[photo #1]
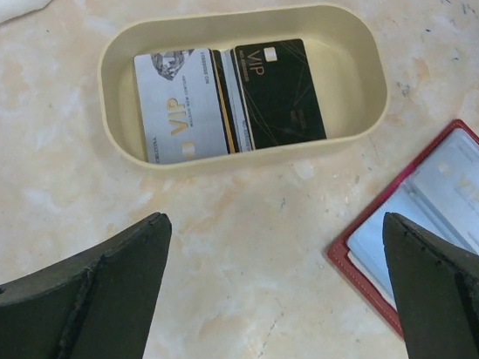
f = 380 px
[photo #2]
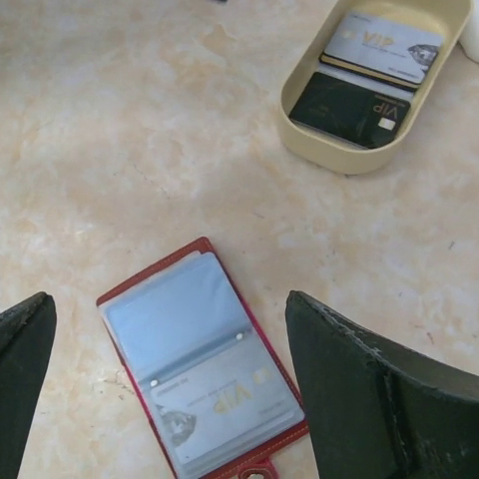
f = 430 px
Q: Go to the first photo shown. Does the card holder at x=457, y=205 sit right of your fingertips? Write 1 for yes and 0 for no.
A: 1
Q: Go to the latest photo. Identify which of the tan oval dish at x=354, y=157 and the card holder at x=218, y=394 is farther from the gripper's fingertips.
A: tan oval dish
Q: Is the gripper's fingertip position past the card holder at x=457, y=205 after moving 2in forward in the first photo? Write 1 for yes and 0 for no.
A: 0
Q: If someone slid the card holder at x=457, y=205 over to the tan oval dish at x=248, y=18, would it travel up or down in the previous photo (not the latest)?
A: up
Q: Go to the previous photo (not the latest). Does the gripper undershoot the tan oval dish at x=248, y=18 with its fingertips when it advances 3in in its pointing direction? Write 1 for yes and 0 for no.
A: 1
